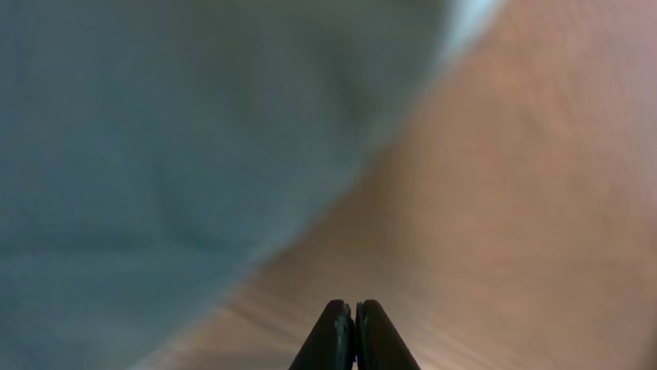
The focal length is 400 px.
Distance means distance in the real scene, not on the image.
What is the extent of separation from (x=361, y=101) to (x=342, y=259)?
8.5 cm

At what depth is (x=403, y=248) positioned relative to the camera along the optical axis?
0.237 metres

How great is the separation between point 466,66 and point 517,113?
0.190 ft

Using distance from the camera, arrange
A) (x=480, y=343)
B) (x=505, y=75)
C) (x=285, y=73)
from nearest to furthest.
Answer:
1. (x=285, y=73)
2. (x=505, y=75)
3. (x=480, y=343)

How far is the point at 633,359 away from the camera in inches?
19.32

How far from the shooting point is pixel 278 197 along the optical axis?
18.8cm

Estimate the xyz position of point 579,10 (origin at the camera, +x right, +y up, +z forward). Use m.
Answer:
(0.161, 0.112, 0.242)

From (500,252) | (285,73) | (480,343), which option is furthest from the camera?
(480,343)

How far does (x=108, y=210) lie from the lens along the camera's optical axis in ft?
0.518

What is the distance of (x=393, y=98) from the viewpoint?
0.200m

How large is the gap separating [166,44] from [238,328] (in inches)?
5.29

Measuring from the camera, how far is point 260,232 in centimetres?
19.0

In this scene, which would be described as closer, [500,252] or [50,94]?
[50,94]

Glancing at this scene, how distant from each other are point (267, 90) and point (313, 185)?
51 mm

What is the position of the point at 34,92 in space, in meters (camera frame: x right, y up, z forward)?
(-0.096, 0.030, 0.136)

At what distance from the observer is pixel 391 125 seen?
0.204m

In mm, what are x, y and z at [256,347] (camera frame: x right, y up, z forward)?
(-37, -84, 210)

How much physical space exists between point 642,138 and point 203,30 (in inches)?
14.49

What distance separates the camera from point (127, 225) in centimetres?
16.3

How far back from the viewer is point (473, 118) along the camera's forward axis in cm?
22.9

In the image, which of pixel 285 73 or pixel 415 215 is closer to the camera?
pixel 285 73

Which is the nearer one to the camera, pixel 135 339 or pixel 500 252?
pixel 135 339

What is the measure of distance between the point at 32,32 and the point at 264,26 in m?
0.076
